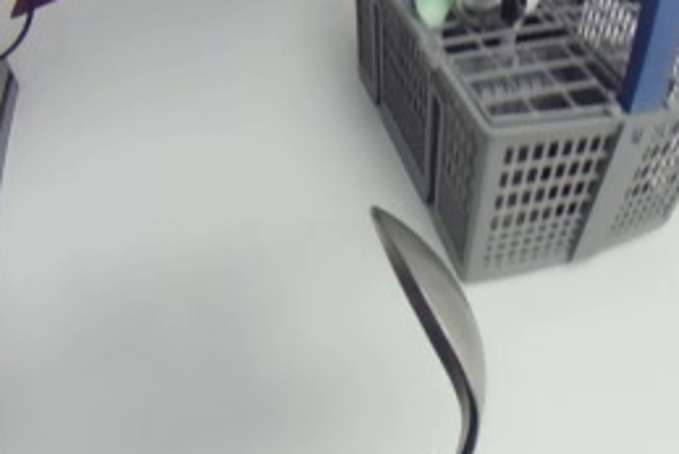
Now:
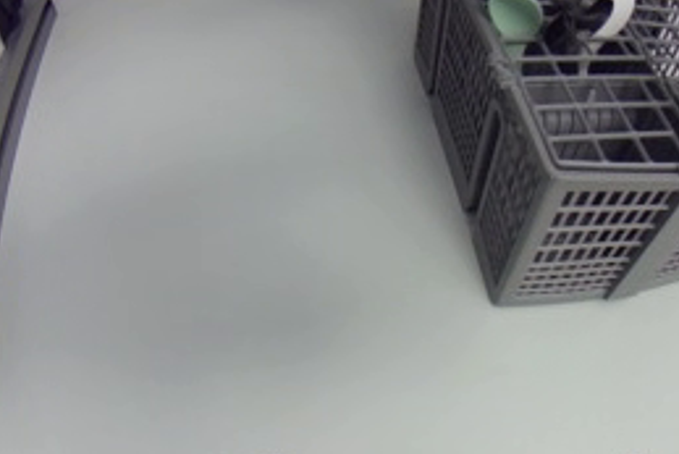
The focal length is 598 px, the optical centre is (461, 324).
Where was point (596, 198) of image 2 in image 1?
[535, 151]
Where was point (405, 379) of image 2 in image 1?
[388, 362]
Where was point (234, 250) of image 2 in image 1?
[213, 270]
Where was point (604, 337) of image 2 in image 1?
[575, 297]
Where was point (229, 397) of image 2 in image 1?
[224, 404]
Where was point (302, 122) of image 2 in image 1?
[263, 147]
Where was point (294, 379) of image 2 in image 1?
[284, 377]
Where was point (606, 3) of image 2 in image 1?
out of view
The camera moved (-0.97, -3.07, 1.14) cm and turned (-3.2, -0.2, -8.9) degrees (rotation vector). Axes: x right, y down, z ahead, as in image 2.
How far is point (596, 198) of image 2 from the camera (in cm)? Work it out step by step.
In image 1: (535, 151)
Lens distortion: small
Corrected for the turn = (535, 151) rotated by (3.2, 0.2, 8.9) degrees = (567, 128)
Parallax in y = 128 - 198 = -70 px
Pixels from centre = 128 - 324 = -196 px
Depth = (focal length × move down - pixels from centre × move ahead) / parallax = (598 × (-3.07) - (-196) × 1.14) / (-70) = (-1835.86 - (-223.44)) / (-70) = -1612.42 / (-70) = 23.0 cm
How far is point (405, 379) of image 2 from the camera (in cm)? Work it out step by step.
In image 1: (388, 362)
Lens distortion: small
Corrected for the turn = (388, 362) rotated by (3.2, 0.2, 8.9) degrees = (388, 317)
Parallax in y = 317 - 379 = -62 px
Pixels from centre = 317 - 324 = -7 px
Depth = (focal length × move down - pixels from centre × move ahead) / parallax = (598 × (-3.07) - (-7) × 1.14) / (-62) = (-1835.86 - (-7.98)) / (-62) = -1827.88 / (-62) = 29.5 cm
